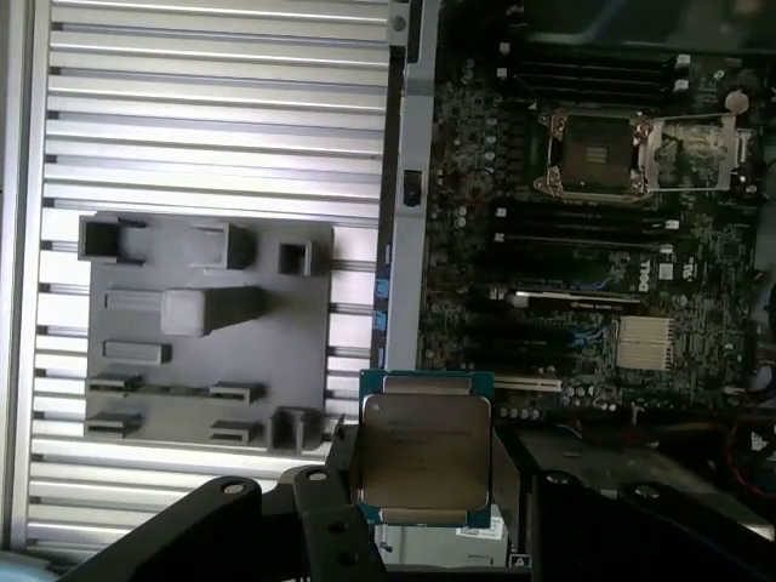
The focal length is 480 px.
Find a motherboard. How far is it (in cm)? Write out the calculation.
Location: (597, 188)
Opposite edges: (583, 409), (606, 51)
Size in pixels = √((606 - 583)² + (409 - 51)²) = 359 px
Actual size ≈ 30.6 cm
Depth = focal length × actual size / size in pixels = 480 × 30.6 / 359 = 40.9 cm
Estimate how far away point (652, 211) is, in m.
0.404
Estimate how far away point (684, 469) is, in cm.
35.5
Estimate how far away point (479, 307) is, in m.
0.411
